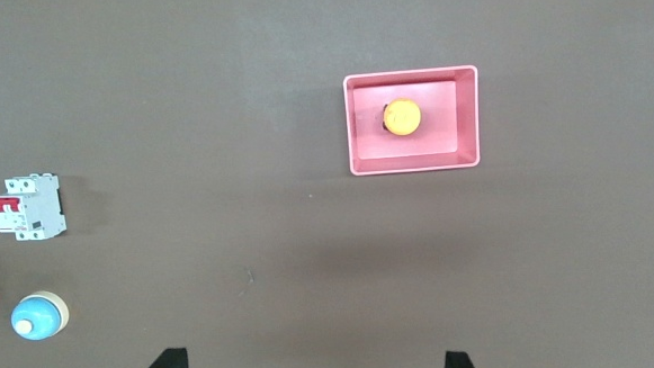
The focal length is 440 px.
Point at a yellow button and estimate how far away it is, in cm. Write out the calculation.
Pixel: (403, 115)
Opposite edges: (384, 116), (420, 116)
Apparent size = 420 - 384 = 36 px
Real size ≈ 3.8 cm
Depth = focal length × real size / apparent size = 440 × 3.8 / 36 = 46.4 cm
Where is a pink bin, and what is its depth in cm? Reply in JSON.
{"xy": [445, 141], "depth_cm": 54.8}
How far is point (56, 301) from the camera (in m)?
0.596
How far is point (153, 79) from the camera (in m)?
0.538
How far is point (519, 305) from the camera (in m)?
0.596
